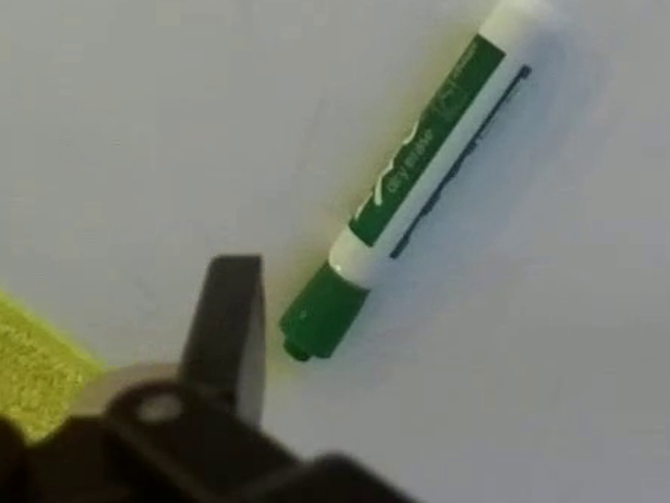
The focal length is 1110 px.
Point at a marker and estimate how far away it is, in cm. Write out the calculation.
Position in the image: (494, 64)
Edges: (292, 354), (539, 0)
Size in the image = √((539 - 292)² + (354 - 0)²) = 432 px
True size ≈ 12.2 cm
Distance = focal length · true size / size in the image = 1110 · 12.2 / 432 = 31.3 cm
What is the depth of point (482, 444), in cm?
34.3
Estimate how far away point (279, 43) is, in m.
0.301
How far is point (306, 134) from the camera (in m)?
0.309
